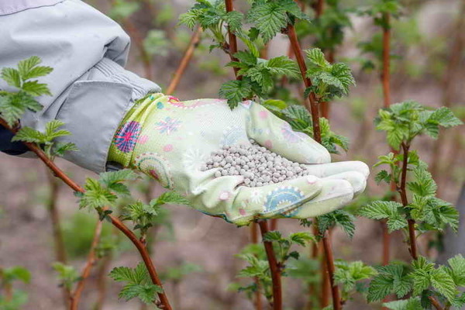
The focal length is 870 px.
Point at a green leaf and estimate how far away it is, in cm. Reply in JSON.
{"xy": [385, 213], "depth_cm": 68.8}
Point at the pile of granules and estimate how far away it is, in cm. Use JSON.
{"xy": [253, 165], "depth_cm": 71.8}
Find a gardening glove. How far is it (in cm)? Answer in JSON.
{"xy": [213, 128], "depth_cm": 72.8}
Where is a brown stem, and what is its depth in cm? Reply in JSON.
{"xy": [411, 220], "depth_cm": 68.5}
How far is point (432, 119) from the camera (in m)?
0.68
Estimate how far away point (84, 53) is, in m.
0.75
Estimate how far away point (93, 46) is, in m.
0.76
